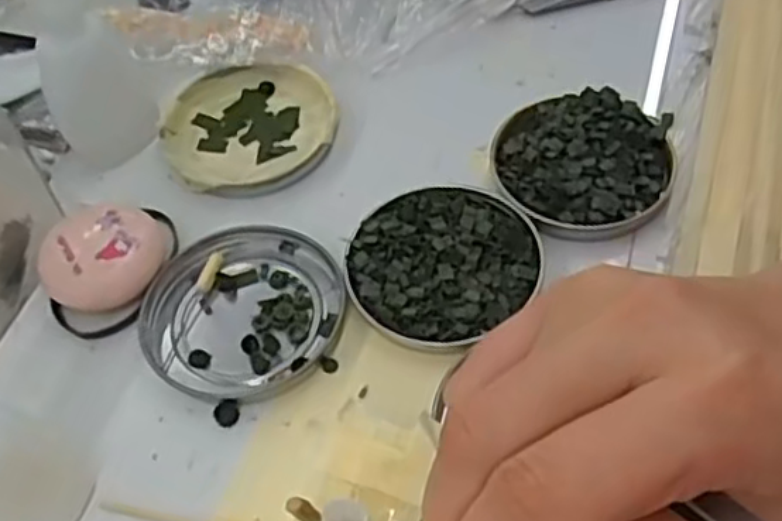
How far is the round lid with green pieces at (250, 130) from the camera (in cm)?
40.5
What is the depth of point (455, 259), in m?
0.346
